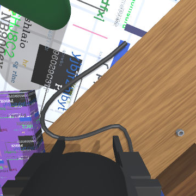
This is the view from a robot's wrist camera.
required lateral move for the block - Right.
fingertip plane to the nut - 5.8 centimetres.
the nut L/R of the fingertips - Right.
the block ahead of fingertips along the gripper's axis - 3.0 centimetres.
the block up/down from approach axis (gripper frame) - Down by 7.2 centimetres.
